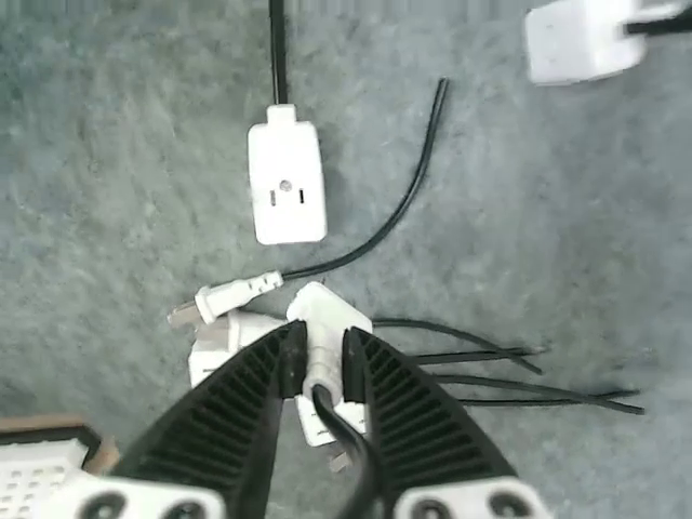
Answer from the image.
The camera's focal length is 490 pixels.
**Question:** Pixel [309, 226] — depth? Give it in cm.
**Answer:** 20.5

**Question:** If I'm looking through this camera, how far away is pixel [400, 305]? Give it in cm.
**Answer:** 24.5

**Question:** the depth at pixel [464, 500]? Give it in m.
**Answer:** 0.074

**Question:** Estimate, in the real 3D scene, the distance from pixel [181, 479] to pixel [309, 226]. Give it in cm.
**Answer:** 13.6

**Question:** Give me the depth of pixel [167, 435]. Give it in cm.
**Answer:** 8.7

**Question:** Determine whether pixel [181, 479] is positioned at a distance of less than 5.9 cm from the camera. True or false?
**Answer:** False.

